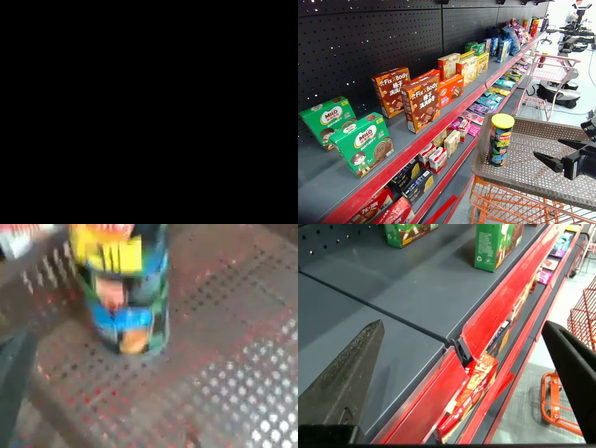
nearest to cam (the point at column 68, row 278|the can @ column 111, row 249): the can @ column 111, row 249
nearest pick (the point at column 130, row 325, the point at column 145, row 236): the point at column 145, row 236
the point at column 212, row 270 distance from lens: 16 inches
